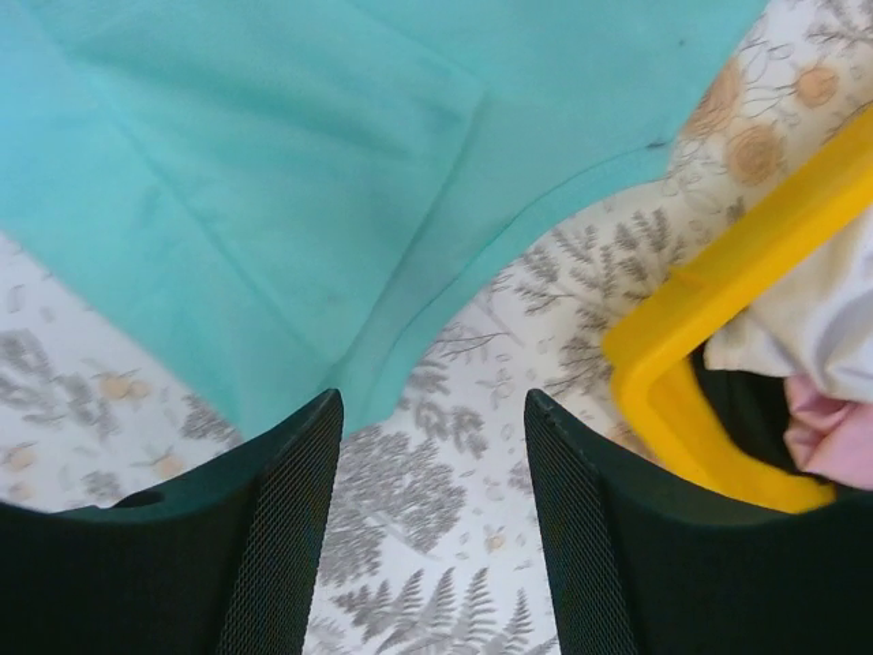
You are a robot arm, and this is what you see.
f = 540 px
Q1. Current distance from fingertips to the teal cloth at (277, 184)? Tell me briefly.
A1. About 13.5 cm.

